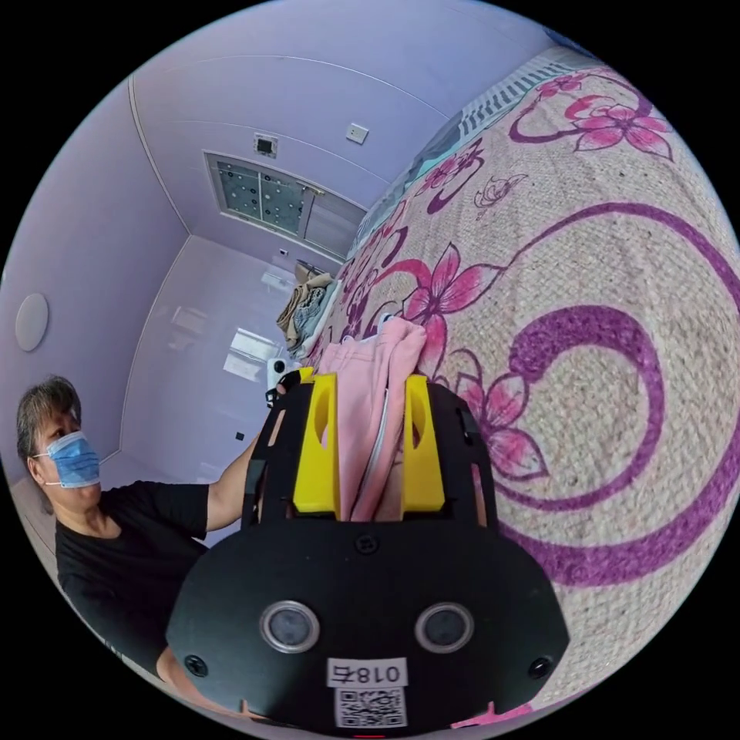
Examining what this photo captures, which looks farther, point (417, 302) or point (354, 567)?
point (417, 302)

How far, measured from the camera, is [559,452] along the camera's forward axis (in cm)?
6.9

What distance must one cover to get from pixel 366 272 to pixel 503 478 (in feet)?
1.74

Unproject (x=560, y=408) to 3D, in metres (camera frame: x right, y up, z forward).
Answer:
(0.084, -0.013, 0.074)

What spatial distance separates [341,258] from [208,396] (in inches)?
98.34

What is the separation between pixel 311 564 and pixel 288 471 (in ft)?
0.11

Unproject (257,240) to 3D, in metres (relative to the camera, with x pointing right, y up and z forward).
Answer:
(-1.335, 1.599, 2.045)

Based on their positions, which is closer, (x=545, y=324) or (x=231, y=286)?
(x=545, y=324)

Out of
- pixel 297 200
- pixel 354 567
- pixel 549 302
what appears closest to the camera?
pixel 354 567

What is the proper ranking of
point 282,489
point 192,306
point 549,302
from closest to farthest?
point 282,489 < point 549,302 < point 192,306

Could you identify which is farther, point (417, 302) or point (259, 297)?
point (259, 297)

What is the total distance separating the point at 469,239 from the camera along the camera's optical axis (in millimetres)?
173

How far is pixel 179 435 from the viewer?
2294mm

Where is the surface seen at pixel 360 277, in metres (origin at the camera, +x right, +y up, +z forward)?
(-0.029, 0.272, 0.557)

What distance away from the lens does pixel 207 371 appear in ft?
8.18

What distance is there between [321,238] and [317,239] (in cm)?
5.9

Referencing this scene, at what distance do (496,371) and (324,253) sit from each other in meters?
2.34

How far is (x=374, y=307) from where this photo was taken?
0.36m

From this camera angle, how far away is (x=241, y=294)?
2572 millimetres

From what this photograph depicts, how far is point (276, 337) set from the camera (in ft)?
9.19

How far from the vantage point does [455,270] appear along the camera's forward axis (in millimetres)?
182

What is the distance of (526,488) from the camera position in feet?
0.25

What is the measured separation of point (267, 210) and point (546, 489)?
2402mm
